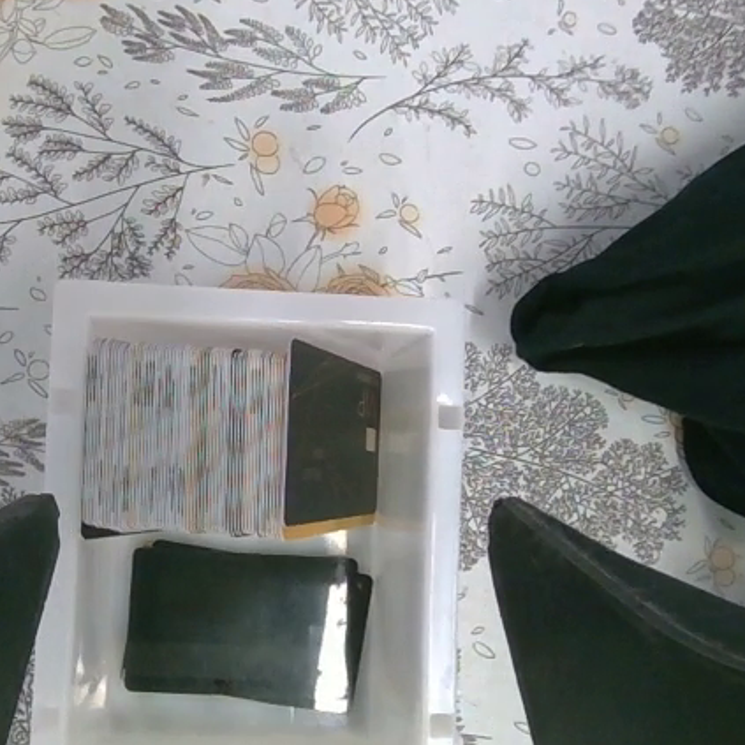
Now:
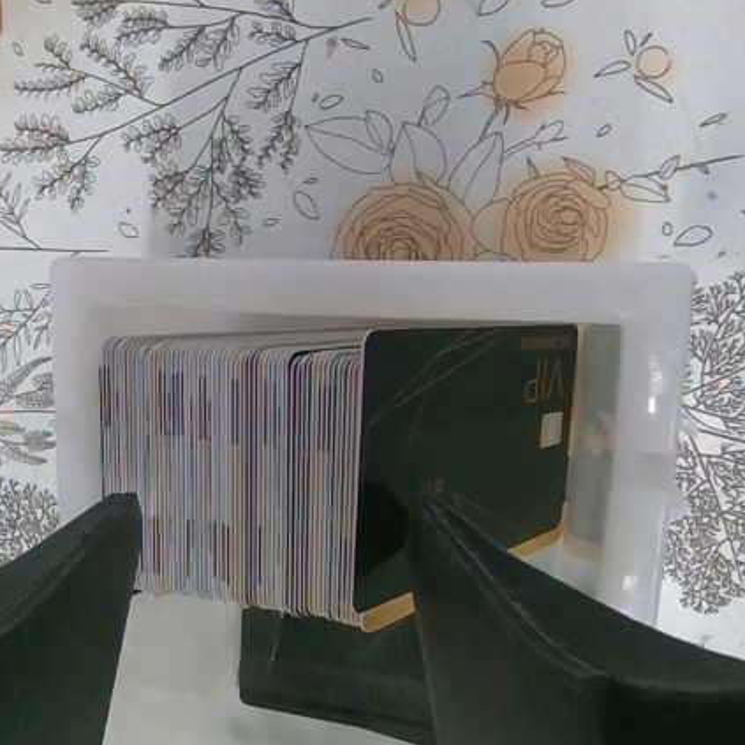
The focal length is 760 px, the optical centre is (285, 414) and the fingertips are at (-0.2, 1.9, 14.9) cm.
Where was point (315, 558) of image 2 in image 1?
[251, 491]
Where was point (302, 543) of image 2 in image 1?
[240, 480]
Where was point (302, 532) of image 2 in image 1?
[240, 472]
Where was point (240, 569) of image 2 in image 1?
[192, 502]
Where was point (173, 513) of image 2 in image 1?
[142, 462]
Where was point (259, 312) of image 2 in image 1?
[201, 327]
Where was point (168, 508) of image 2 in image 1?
[138, 458]
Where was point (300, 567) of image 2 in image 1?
[238, 499]
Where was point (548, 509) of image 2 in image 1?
[370, 494]
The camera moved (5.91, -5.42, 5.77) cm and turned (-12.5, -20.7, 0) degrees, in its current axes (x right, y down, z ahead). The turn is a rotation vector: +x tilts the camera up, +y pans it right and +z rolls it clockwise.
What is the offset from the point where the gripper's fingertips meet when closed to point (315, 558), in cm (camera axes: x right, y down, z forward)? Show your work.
Same point in image 1: (251, 491)
Lens distortion: small
With the camera's turn undone = (251, 491) rotated by (12.5, 20.7, 0) degrees = (535, 322)
Parallax in y = 322 - 558 = -236 px
Pixels from centre = 322 - 414 = -92 px
Depth = (focal length · move down - pixels from centre · move ahead) / parallax = (760 · (-5.42) - (-92) · 5.77) / (-236) = (-4119.2 - (-530.84)) / (-236) = -3588.36 / (-236) = 15.2 cm
Right of the camera = (x - centre x) · depth / focal length = (315 - 285) · 15.2 / 760 = 0.6 cm
Down from the camera = (y - centre y) · depth / focal length = (558 - 414) · 15.2 / 760 = 2.9 cm
From the fingertips = (right, down, depth) - fingertips = (0.6, 2.9, 15.2) - (-0.2, 1.9, 14.9) = (0.8, 1.0, 0.3) cm
Between the fingers? yes
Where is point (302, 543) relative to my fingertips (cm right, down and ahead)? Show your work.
Same point in image 1: (240, 480)
Lens distortion: small
With the camera's turn undone = (240, 480) rotated by (12.5, 20.7, 0) degrees = (524, 311)
Parallax in y = 311 - 543 = -232 px
Pixels from centre = 311 - 414 = -103 px
Depth = (focal length · move down - pixels from centre · move ahead) / parallax = (760 · (-5.42) - (-103) · 5.77) / (-232) = (-4119.2 - (-594.31)) / (-232) = -3524.89 / (-232) = 15.2 cm
Right of the camera = (x - centre x) · depth / focal length = (302 - 285) · 15.2 / 760 = 0.3 cm
Down from the camera = (y - centre y) · depth / focal length = (543 - 414) · 15.2 / 760 = 2.6 cm
From the fingertips = (right, down, depth) - fingertips = (0.3, 2.6, 15.2) - (-0.2, 1.9, 14.9) = (0.5, 0.7, 0.3) cm
Between the fingers? yes
